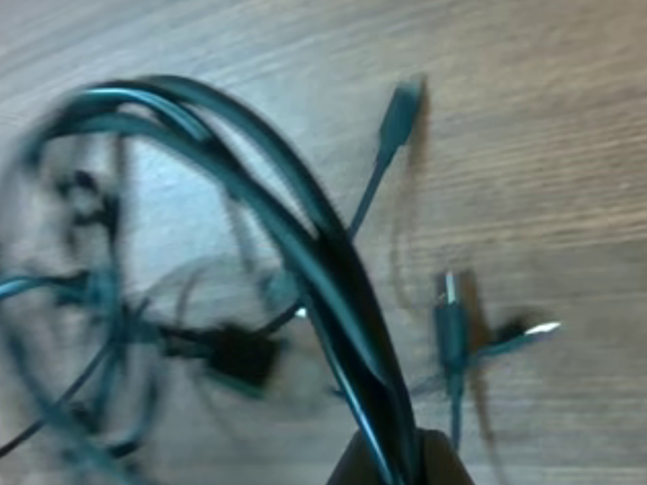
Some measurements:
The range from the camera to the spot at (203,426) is 33.2 cm.
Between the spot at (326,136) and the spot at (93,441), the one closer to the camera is the spot at (326,136).
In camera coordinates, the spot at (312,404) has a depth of 30.2 cm.
